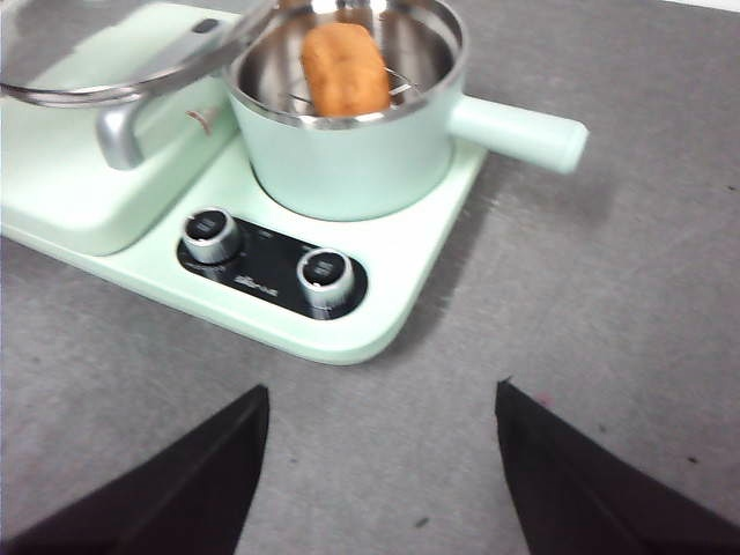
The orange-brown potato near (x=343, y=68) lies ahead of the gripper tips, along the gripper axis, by 0.24 m.
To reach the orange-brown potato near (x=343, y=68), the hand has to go left.
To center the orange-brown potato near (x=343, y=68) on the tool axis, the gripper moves 0.02 m to the left and 0.07 m up.
